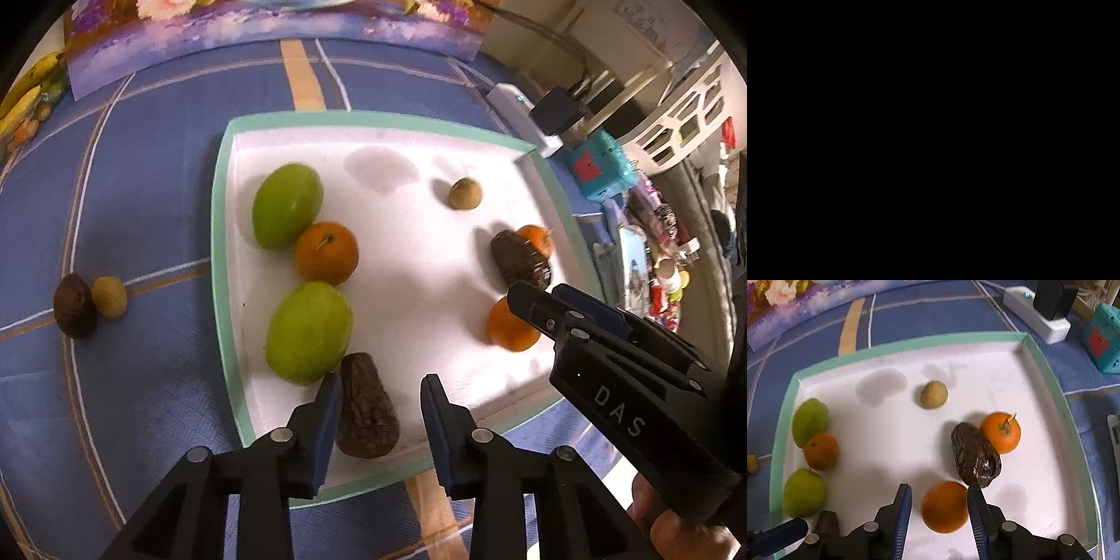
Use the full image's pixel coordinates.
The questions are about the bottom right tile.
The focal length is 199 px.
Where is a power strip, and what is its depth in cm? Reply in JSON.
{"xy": [1036, 313], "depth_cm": 21.6}
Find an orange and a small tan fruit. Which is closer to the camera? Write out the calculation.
Orange: pixel (945, 506), depth ≈ 11.5 cm
Small tan fruit: pixel (933, 393), depth ≈ 17.4 cm
Compare the depths: 11.5 < 17.4
Closer: orange
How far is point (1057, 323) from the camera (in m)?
0.206
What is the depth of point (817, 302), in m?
0.274
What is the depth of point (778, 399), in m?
0.218
